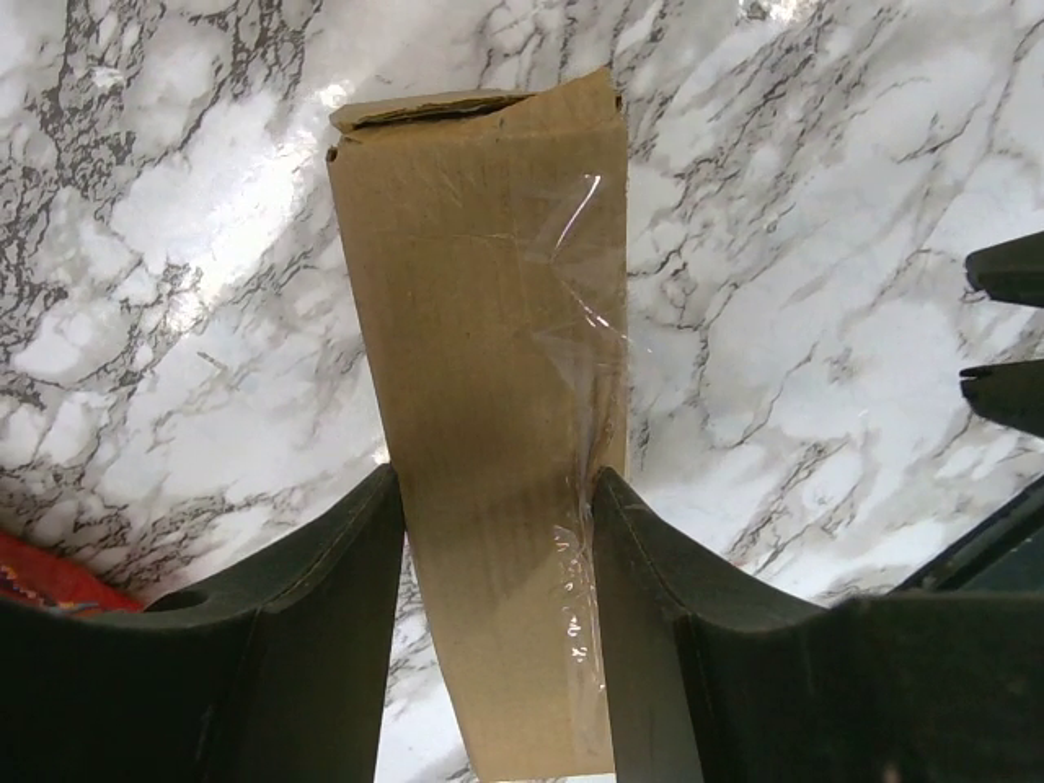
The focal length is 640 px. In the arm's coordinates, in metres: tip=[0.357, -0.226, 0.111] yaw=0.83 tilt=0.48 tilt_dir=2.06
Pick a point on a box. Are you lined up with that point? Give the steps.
Box: at (480, 203)
Going straight down, the gripper lands at: (499, 479)
Gap right in the image ~ -0.003 m
Gap up in the image ~ 0.065 m
Image right, in the arm's axes = (cos(yaw), sin(yaw)) = (cos(0.83), sin(0.83)) = (0.675, 0.738)
Image up, in the arm's axes = (-sin(yaw), cos(yaw)) = (-0.738, 0.675)
Move = gap right * image right + gap up * image up = -0.003 * (0.675, 0.738) + 0.065 * (-0.738, 0.675) = (-0.050, 0.042) m
Goal = tip + move = (0.357, -0.226) + (-0.050, 0.042) = (0.307, -0.184) m
Length of the move = sqrt((-0.050)**2 + 0.042**2) = 0.065 m
Lined up (within 0.02 m)? 0.065 >= 0.02, so no
